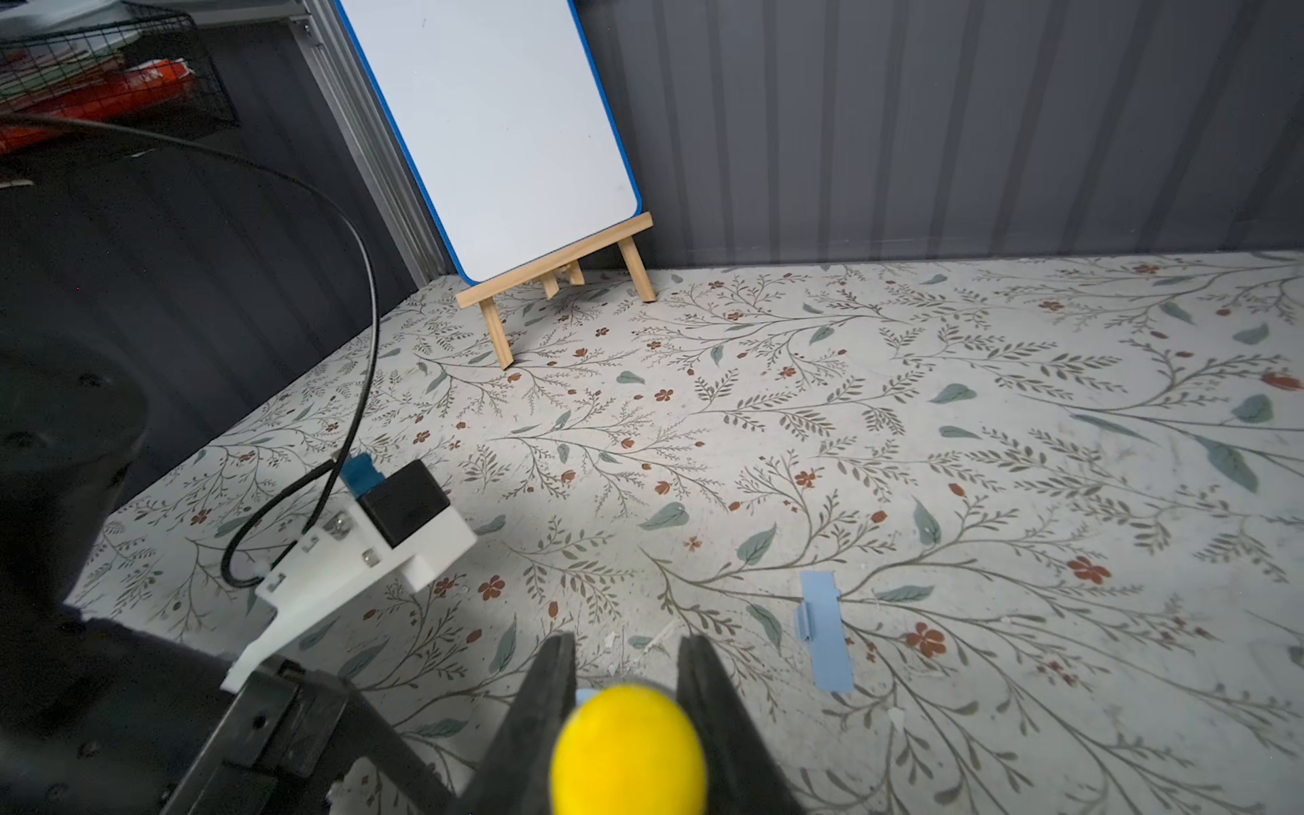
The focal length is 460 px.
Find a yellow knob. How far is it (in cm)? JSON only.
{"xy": [629, 748], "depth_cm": 5.6}
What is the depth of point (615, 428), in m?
0.406
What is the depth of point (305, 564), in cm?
18.2
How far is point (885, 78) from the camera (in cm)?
43.3
